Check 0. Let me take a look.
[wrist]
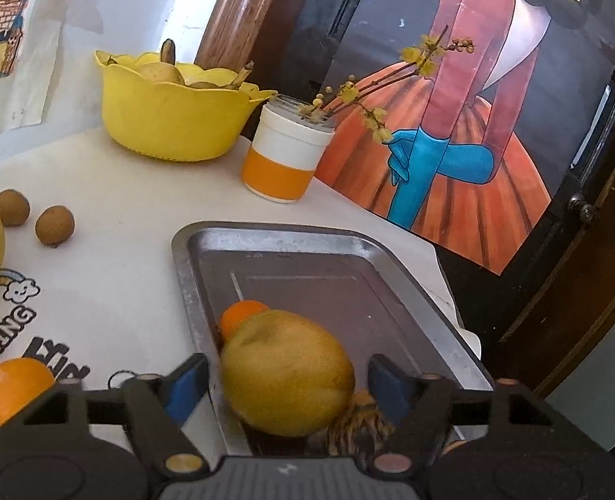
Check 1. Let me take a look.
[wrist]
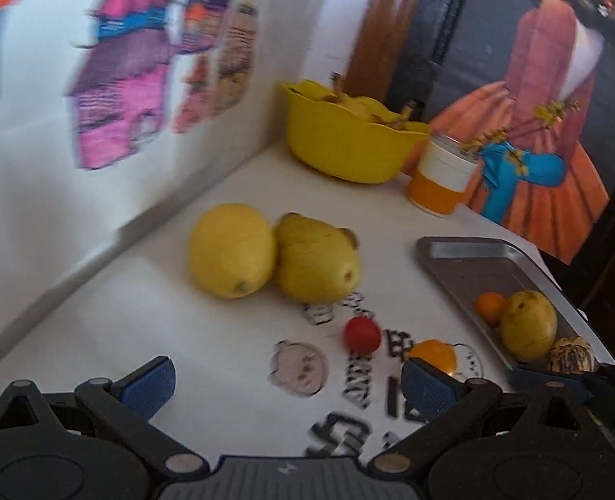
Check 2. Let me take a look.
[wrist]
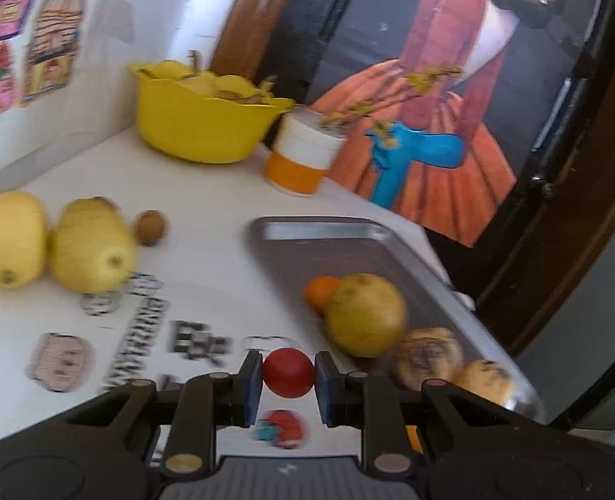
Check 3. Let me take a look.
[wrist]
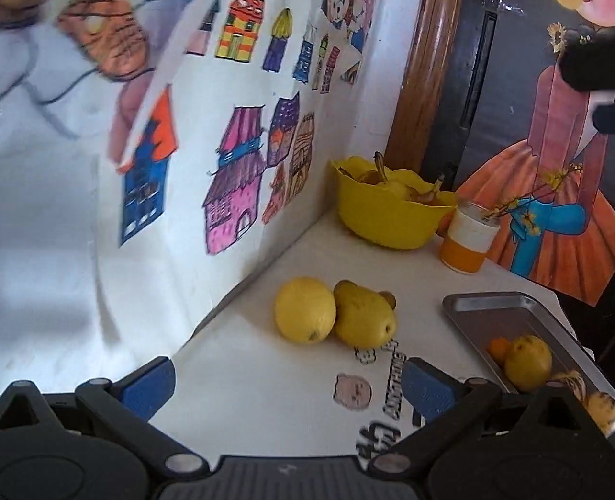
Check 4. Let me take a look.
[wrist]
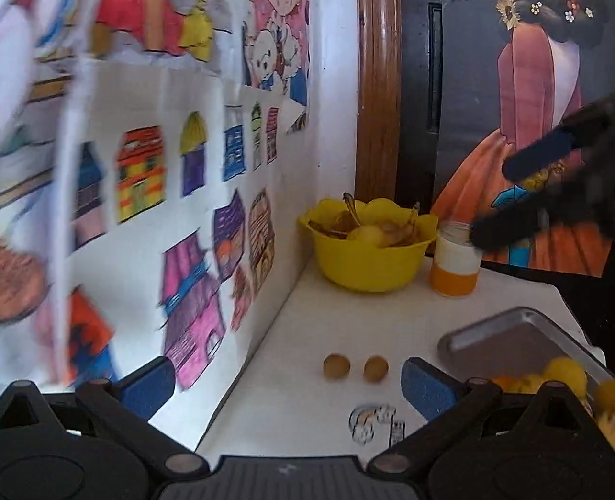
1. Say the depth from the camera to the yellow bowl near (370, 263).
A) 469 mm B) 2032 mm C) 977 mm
A)
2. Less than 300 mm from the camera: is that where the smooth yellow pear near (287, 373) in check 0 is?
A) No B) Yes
B)
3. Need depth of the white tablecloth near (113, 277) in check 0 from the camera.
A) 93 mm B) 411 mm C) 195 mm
C)
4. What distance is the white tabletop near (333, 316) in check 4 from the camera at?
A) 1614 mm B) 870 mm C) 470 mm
C)
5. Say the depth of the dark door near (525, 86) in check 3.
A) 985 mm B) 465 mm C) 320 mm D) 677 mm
D)
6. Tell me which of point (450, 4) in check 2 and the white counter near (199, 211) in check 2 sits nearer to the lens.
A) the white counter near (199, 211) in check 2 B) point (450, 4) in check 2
A)
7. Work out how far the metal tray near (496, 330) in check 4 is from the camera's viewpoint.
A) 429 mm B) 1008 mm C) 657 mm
A)
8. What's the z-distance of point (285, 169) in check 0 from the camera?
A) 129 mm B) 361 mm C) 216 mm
B)
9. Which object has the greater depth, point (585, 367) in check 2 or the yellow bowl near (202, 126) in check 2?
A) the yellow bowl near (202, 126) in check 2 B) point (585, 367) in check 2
B)
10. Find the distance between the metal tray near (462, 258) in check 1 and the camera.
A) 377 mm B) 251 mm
A)
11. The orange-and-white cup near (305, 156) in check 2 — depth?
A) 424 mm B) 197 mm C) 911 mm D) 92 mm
A)
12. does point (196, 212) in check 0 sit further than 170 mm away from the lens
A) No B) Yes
B)
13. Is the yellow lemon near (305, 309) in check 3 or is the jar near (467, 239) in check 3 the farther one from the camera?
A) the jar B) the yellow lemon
A)
